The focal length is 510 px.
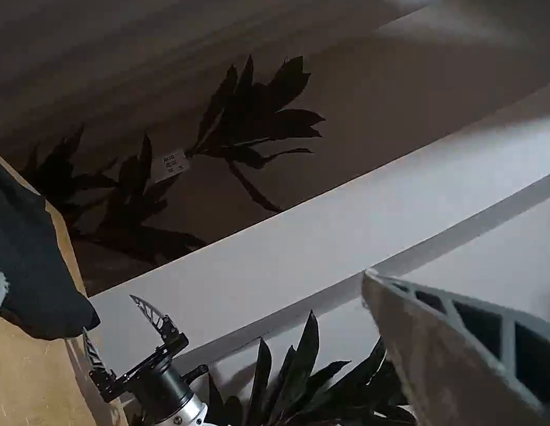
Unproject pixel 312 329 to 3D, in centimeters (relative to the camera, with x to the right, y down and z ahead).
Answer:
(10.8, 33.3, 149.0)

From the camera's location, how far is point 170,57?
5.052 feet

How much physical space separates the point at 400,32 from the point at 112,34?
1.264 m

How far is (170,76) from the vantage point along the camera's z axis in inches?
64.16

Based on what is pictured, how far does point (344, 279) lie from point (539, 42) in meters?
1.567

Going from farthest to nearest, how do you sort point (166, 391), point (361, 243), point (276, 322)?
point (276, 322), point (361, 243), point (166, 391)

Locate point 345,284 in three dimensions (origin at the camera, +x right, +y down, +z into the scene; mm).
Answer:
(176, 178, 1294)

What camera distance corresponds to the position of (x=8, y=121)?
4.632ft

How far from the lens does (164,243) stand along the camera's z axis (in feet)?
5.172

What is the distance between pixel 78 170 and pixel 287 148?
75.2 centimetres

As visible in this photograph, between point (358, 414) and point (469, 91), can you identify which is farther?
point (469, 91)

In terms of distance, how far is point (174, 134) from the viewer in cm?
179.5

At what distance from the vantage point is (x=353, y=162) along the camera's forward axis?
191.4 centimetres

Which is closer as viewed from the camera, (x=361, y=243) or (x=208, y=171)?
(x=361, y=243)

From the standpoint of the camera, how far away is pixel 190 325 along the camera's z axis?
1.166 meters

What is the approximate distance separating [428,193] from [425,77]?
92.8 cm

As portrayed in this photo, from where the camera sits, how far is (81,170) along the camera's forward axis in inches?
67.59

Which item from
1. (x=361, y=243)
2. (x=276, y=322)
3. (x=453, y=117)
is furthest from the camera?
(x=453, y=117)

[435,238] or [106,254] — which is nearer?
[435,238]

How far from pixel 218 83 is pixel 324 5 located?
1.512 feet

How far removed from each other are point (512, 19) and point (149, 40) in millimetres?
1599

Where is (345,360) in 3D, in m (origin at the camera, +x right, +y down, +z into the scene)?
(0.224, 0.460, 1.651)

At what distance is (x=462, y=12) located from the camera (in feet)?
6.987
